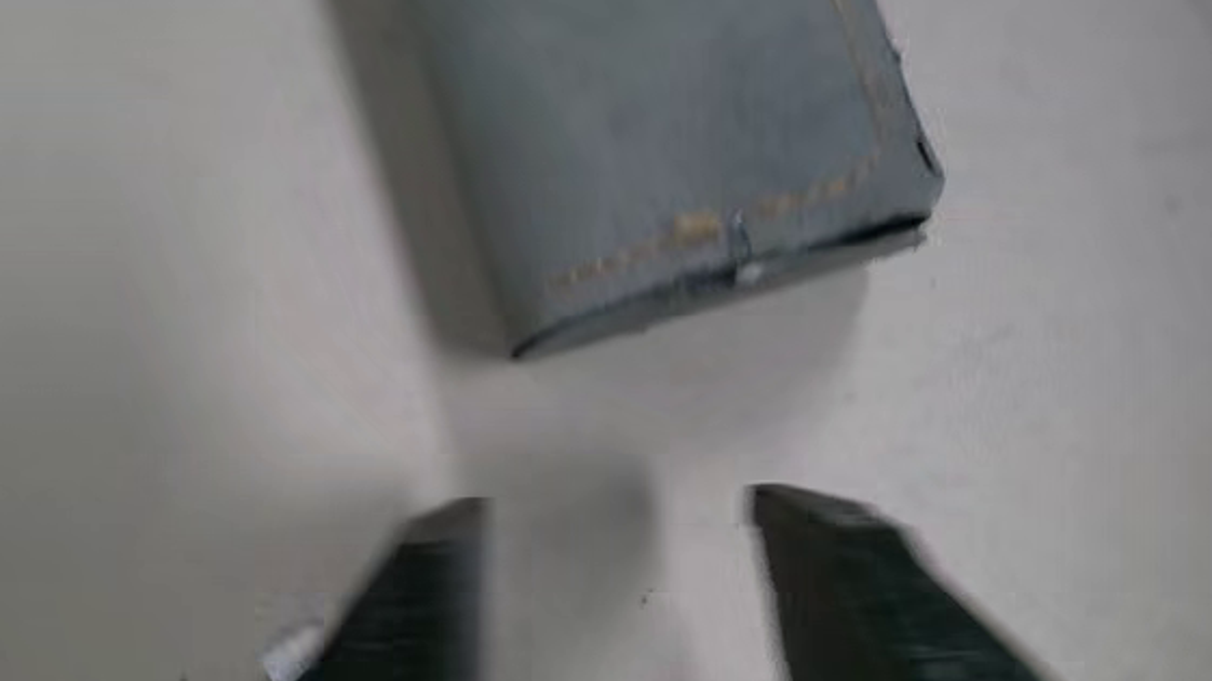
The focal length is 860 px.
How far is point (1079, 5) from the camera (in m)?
0.14
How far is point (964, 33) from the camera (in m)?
0.14
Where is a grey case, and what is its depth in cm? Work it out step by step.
Pixel: (683, 122)
Opposite edges: (450, 131), (874, 3)
Size in pixels = sqrt((874 - 450)^2 + (131 - 3)^2) = 443 px
Physical size: about 6.0 cm
Depth = focal length * physical size / size in pixels = 860 * 6.0 / 443 = 11.6 cm
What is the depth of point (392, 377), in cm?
14.0
